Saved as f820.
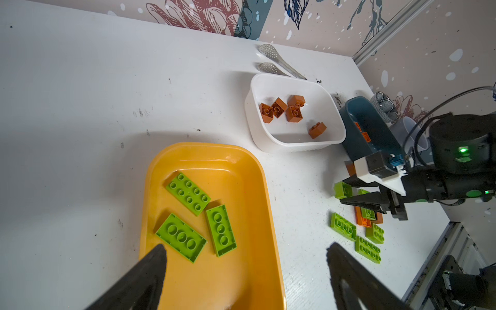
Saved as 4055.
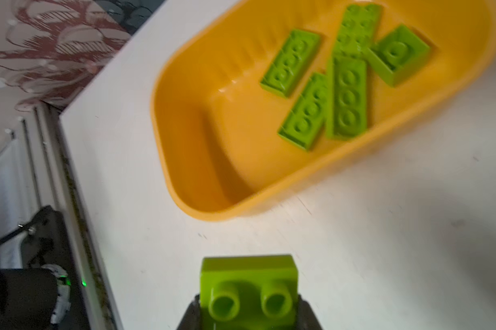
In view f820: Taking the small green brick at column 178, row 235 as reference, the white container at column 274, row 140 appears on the right side in the photo.
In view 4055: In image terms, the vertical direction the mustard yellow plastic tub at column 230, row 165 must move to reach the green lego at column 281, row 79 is up.
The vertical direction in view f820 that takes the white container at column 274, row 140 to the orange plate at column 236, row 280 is down.
